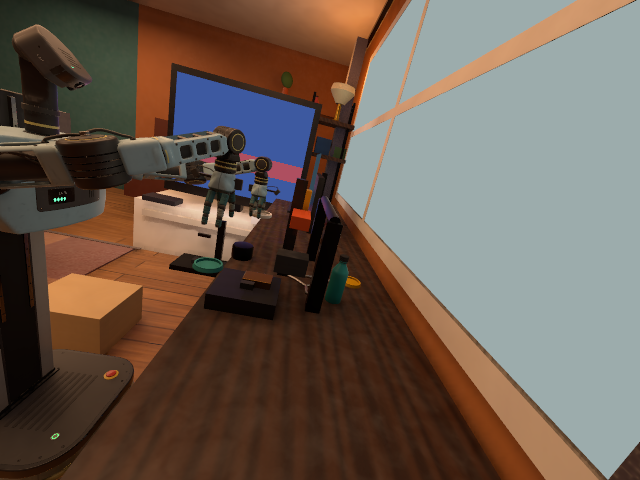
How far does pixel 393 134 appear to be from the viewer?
145.3 centimetres

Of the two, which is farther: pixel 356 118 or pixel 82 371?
pixel 356 118

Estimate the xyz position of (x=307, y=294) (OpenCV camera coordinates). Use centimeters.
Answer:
(-4.2, 18.2, 85.4)

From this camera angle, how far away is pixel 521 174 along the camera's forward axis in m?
0.544

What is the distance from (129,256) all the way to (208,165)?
192.3 cm

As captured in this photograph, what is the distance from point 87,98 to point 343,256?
5.401m

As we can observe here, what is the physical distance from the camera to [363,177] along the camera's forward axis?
6.396 feet

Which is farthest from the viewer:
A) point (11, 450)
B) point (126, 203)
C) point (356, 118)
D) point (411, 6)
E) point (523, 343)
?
point (126, 203)

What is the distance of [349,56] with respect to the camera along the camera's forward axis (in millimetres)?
3712

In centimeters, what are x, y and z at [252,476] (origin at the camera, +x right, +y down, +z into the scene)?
(-10.2, 35.9, 38.7)

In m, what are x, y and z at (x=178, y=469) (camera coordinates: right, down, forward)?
(-0.208, 0.337, 0.374)

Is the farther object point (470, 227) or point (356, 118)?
point (356, 118)

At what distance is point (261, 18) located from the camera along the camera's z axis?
3252 mm

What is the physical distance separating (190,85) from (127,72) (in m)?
2.632

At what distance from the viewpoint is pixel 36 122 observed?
627 millimetres

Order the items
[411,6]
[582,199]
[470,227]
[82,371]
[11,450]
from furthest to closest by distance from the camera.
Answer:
[411,6], [82,371], [11,450], [470,227], [582,199]

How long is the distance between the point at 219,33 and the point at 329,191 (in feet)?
10.060

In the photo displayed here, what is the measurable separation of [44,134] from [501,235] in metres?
1.125

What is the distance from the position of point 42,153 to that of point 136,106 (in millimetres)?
4840

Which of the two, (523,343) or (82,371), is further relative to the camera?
(82,371)

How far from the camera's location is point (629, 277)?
34.1 cm

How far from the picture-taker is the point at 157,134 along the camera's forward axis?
12.467 ft

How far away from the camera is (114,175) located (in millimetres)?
483
